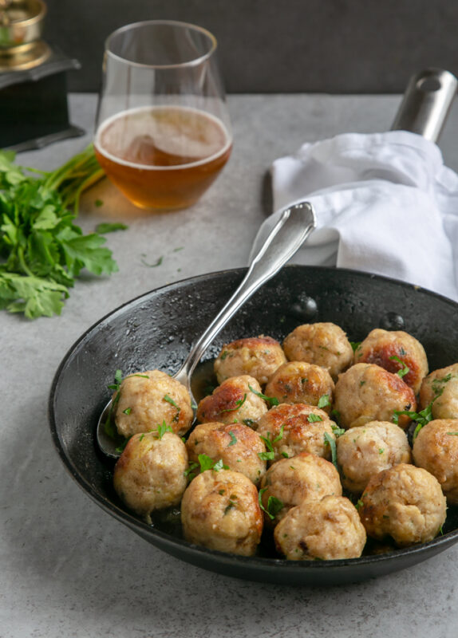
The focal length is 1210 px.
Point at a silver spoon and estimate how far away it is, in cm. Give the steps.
Location: (252, 281)
Opposite edges: (104, 453), (312, 209)
Span in the image = √((312 - 104)² + (453 - 209)²) = 321 px
Actual span ≈ 17.6 cm
Distance from the camera = focal length · actual span / span in the image = 1210 · 17.6 / 321 = 66.3 cm
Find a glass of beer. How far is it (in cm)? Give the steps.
Location: (161, 114)
Opposite edges: (159, 20), (164, 208)
Span in the image = √((164 - 159)² + (208 - 20)²) = 188 px
Actual span ≈ 11.7 cm
Distance from the camera = focal length · actual span / span in the image = 1210 · 11.7 / 188 = 75.3 cm
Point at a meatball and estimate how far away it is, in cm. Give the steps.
Location: (152, 472)
Opposite edges: (136, 513), (167, 432)
Span in the image = √((167 - 136)² + (513 - 432)²) = 87 px
Actual span ≈ 4.0 cm
Distance from the camera = focal length · actual span / span in the image = 1210 · 4.0 / 87 = 55.6 cm
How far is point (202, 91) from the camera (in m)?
0.745
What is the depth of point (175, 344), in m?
0.659
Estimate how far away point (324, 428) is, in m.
0.572
